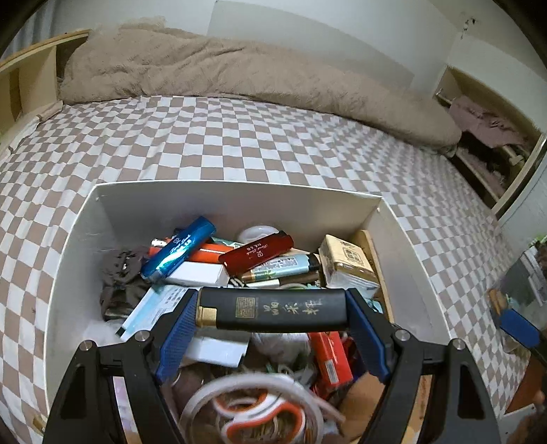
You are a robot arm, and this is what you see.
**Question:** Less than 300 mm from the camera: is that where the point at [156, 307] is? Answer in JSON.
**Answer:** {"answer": true}

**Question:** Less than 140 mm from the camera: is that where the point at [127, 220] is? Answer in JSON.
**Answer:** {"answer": false}

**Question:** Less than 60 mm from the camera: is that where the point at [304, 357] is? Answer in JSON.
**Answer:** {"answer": false}

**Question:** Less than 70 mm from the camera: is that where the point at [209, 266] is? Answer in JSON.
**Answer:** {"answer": false}

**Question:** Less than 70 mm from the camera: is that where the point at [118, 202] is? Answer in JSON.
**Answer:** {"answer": false}

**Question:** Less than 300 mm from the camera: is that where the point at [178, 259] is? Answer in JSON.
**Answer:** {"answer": true}

